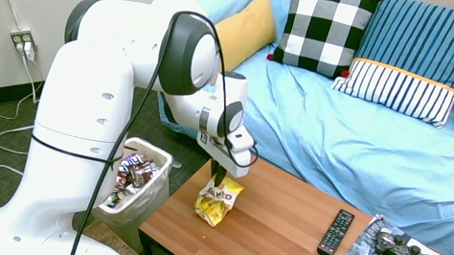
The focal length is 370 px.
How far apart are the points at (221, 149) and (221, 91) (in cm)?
19.3
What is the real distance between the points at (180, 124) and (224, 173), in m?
0.239
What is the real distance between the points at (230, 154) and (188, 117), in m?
0.180
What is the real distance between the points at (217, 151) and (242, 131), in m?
0.098
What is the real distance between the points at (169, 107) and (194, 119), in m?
0.066
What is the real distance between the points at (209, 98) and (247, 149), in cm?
18.7
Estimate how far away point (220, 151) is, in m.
1.020
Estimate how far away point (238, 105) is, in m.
0.872
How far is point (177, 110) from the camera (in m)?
0.873
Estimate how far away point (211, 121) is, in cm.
85.2
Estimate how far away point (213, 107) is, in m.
0.848
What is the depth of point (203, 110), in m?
0.855
